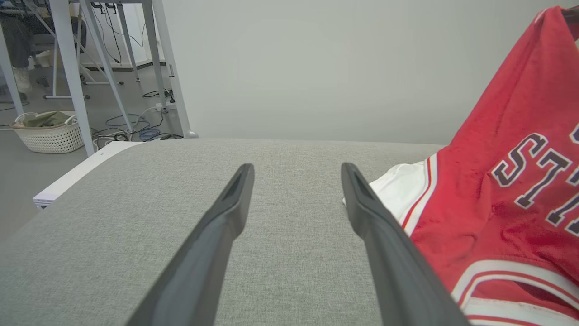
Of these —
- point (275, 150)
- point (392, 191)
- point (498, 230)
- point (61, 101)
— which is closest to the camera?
point (498, 230)

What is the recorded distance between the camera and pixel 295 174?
0.337 m

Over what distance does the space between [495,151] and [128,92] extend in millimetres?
2408

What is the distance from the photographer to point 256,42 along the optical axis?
1.867 ft

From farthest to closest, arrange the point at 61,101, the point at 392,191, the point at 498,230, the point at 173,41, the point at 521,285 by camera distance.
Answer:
the point at 61,101 → the point at 173,41 → the point at 392,191 → the point at 498,230 → the point at 521,285

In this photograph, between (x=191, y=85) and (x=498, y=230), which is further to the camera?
(x=191, y=85)

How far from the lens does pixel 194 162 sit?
37.1 centimetres

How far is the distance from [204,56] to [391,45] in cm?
48.9

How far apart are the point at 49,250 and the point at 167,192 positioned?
0.439 feet

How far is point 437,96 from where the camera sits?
0.596 meters

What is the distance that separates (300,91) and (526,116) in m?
0.480

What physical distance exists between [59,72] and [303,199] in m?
2.548

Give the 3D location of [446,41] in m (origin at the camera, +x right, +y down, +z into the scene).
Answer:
(0.385, -0.279, 0.523)

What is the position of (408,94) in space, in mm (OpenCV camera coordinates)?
(329, -170, 601)

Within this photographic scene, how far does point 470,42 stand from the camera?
1.699ft

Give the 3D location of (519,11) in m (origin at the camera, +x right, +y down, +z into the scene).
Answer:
(0.535, -0.333, 0.470)

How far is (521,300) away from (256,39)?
0.646m

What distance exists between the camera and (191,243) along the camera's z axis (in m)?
0.065

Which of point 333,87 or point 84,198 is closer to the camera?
point 84,198

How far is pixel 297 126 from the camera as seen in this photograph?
0.686 meters

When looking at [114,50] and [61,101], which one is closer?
[61,101]

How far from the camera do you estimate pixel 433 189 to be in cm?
27.3

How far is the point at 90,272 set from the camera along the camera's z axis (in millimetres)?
207
